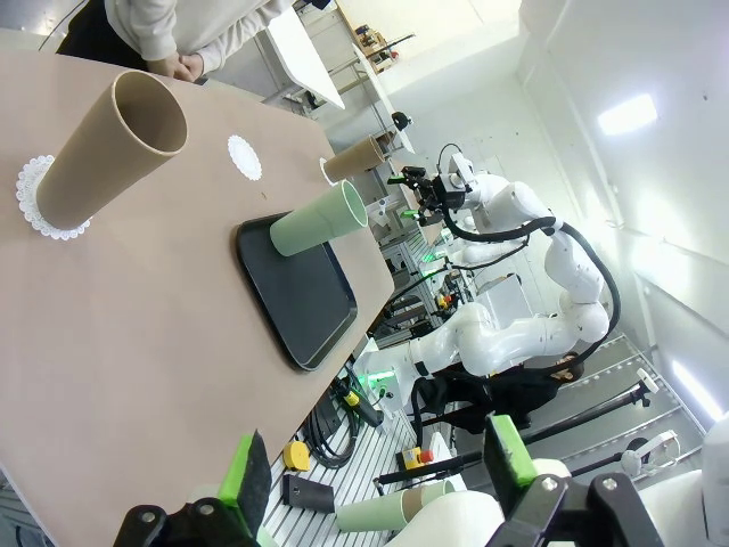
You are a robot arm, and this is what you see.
- Could you tell me how far apart the mint cup at pixel (337, 213) and the white coaster at pixel (244, 156) really are in centimetres?
- 23.5 centimeters
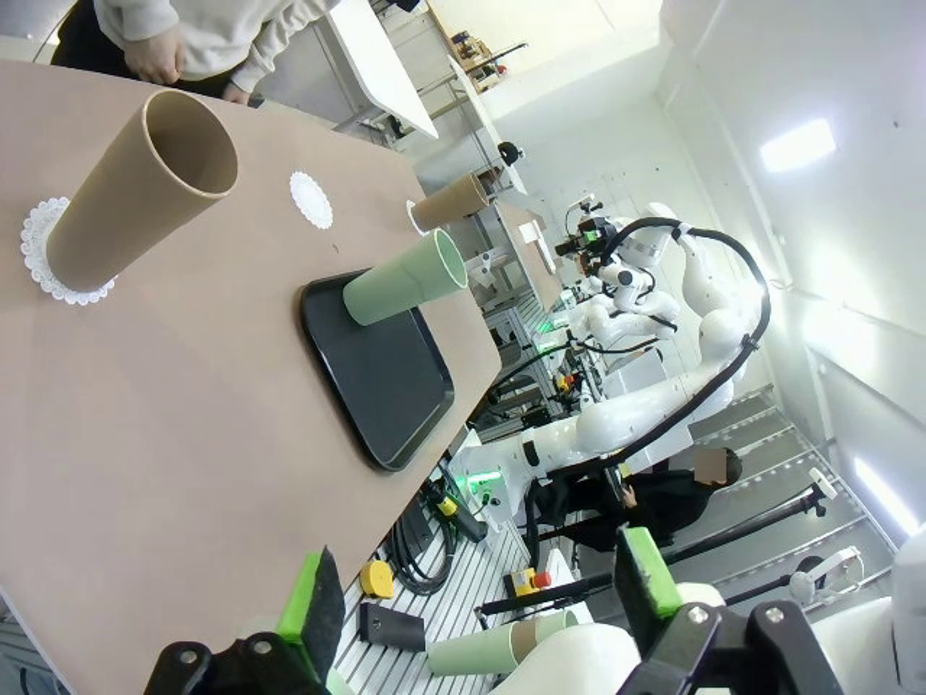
- Could you tell me how far apart the white coaster at pixel (310, 199) and the black tray at pixel (387, 372) really are in centimetres?
- 28.0 centimeters
